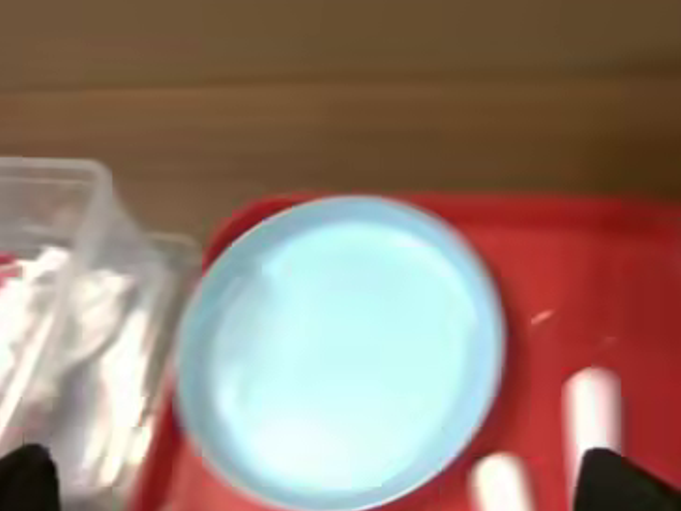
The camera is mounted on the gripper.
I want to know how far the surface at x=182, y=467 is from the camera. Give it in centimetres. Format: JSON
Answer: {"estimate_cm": 34.1}
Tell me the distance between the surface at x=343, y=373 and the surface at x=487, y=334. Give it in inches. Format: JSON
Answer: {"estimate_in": 3.3}
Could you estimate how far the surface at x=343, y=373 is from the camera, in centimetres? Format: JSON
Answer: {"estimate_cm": 34.7}
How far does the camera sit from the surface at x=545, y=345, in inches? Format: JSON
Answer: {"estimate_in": 13.1}
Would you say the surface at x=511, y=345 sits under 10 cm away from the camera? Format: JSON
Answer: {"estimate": false}
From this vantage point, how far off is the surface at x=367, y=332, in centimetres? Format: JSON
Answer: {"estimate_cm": 35.6}
